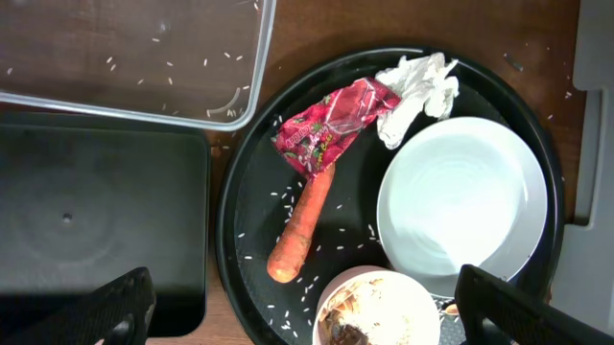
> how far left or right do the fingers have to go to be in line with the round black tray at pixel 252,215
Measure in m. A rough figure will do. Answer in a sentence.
The off-center distance of the round black tray at pixel 252,215 from the gripper centerline is 0.05 metres to the left.
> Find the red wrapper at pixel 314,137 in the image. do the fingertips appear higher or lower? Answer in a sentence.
The fingertips are lower in the image.
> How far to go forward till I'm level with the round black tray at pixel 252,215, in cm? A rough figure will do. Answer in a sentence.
Looking down the gripper's axis, the fingertips are behind the round black tray at pixel 252,215 by 19 centimetres.
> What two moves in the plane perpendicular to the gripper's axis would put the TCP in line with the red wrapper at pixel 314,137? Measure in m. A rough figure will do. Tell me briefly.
Go 0.01 metres to the right and 0.03 metres down.
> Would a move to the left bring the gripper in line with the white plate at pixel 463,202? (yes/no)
No.
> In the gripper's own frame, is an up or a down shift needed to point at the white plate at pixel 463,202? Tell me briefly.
Shift down.
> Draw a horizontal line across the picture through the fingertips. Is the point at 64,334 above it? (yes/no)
No.
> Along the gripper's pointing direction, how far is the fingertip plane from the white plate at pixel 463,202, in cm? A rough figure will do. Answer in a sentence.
Measured along the approach axis, the fingertips are short of the white plate at pixel 463,202 by 22 centimetres.
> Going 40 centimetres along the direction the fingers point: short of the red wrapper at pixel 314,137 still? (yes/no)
No.
